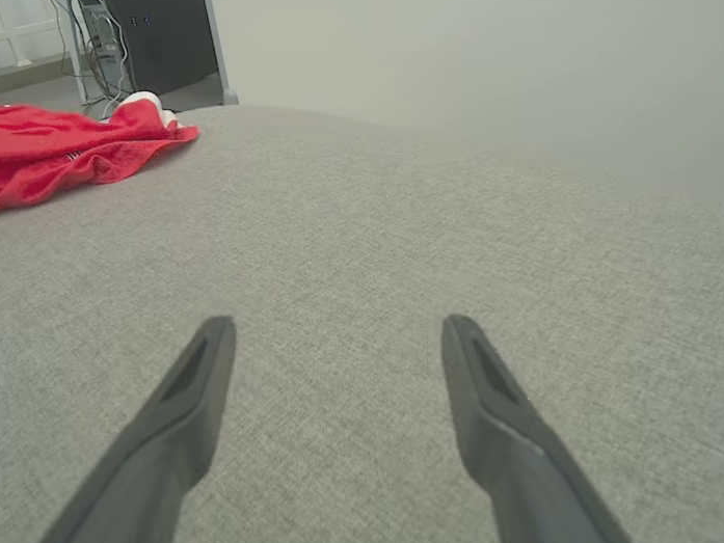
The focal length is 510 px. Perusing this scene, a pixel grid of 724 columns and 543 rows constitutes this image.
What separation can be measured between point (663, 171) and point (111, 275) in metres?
0.602

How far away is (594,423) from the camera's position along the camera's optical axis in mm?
151

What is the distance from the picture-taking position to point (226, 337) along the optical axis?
97 millimetres

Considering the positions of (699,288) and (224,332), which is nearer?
(224,332)

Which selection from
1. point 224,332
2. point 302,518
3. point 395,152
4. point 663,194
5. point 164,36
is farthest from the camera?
point 164,36

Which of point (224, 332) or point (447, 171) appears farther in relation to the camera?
point (447, 171)

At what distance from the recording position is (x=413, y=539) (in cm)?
12.7

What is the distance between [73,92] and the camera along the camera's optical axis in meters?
2.158

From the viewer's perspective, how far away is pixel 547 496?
0.069 m

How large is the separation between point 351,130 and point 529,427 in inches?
14.80

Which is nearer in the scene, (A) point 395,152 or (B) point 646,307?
(B) point 646,307

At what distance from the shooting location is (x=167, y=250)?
0.256 meters

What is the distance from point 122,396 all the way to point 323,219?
0.136 m

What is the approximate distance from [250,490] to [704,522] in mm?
115

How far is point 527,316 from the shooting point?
19.5cm

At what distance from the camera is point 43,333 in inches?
8.26

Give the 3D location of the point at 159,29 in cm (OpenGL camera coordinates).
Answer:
(-76.1, 90.9, -189.0)

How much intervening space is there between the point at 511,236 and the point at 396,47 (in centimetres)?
60.7

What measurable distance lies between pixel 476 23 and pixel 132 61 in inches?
62.24

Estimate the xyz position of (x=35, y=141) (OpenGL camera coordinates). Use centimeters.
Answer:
(-22.9, 9.2, -34.6)

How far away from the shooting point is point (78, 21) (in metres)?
1.795

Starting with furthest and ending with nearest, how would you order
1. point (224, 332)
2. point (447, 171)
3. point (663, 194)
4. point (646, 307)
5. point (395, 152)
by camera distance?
point (395, 152) → point (447, 171) → point (663, 194) → point (646, 307) → point (224, 332)

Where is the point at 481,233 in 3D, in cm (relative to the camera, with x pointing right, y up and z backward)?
(5.7, 1.8, -25.1)
